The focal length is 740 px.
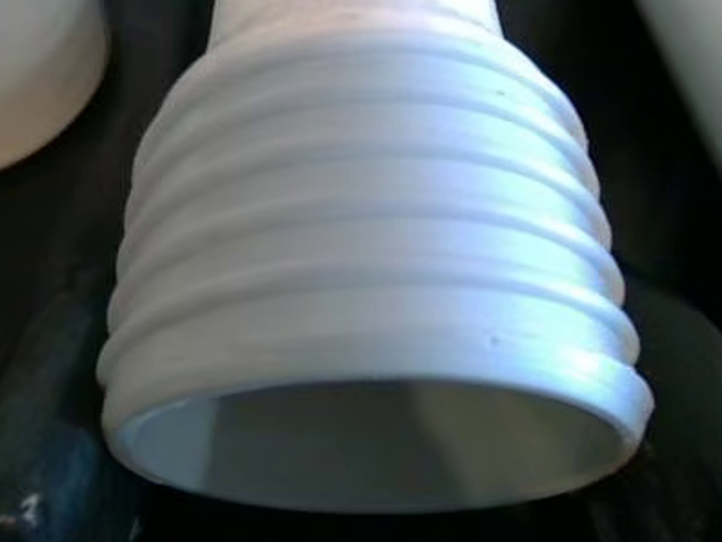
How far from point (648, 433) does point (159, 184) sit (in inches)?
1.85

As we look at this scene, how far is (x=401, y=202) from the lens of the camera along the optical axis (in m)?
0.06

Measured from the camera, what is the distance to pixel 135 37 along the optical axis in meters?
0.11

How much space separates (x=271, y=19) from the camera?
66 millimetres

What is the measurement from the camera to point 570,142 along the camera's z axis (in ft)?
0.22

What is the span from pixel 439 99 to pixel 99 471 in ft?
0.14

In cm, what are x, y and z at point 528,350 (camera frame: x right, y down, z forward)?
(1.2, 0.5, 5.3)

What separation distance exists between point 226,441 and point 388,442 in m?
0.02

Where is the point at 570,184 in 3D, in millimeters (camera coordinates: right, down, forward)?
(17, -7, 63)

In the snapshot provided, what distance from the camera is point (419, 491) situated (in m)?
0.08

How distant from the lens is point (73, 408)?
2.41 inches

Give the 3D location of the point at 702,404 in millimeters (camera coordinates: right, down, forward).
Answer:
(28, 11, 65)

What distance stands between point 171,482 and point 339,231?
0.03 meters

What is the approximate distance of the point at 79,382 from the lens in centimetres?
6.3

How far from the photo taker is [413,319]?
5.1 cm

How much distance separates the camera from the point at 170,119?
0.06 meters

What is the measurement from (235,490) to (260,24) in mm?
45

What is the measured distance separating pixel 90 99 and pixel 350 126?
0.214ft
